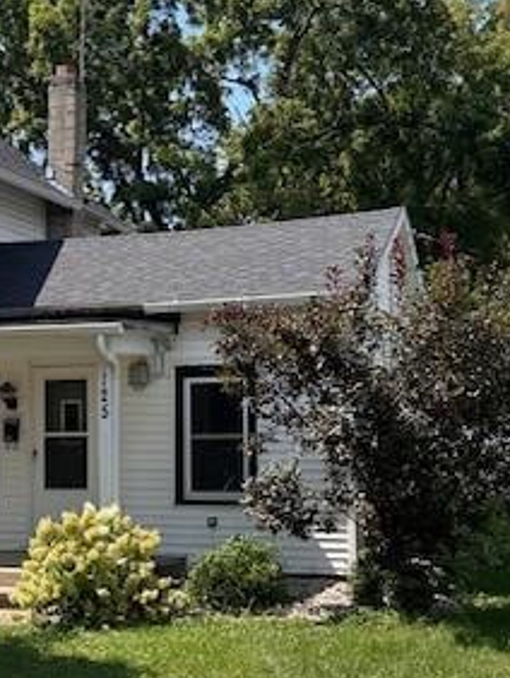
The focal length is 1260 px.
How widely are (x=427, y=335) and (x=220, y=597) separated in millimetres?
3150

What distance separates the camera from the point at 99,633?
1009cm

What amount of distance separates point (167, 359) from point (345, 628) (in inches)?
183

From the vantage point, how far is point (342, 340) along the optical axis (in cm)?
1018

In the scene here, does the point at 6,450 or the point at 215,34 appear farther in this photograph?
the point at 215,34

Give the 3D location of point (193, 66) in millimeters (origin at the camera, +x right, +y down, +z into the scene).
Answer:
(-1532, -6702, 31548)

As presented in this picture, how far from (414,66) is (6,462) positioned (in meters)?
18.8

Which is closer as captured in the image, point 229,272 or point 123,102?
point 229,272

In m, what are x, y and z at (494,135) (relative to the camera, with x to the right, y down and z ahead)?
(5.31, -4.51, 28.97)

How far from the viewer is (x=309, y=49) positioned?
101ft

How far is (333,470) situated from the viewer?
10367mm

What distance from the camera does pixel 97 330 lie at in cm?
1283

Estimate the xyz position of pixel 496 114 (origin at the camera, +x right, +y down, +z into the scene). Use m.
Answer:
(5.44, -5.06, 29.41)

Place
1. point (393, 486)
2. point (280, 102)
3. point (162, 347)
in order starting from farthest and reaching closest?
point (280, 102)
point (162, 347)
point (393, 486)

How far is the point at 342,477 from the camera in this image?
10.4 metres

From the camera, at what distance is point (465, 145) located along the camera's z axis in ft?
95.8

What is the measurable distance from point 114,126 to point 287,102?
4.48 meters

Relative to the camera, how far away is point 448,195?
30.0 meters

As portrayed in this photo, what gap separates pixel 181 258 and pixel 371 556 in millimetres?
5881

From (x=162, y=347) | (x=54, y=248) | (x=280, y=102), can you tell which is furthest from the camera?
(x=280, y=102)

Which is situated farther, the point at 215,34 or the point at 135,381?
the point at 215,34

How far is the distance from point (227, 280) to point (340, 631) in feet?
17.5

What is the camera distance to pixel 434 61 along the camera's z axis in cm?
3032
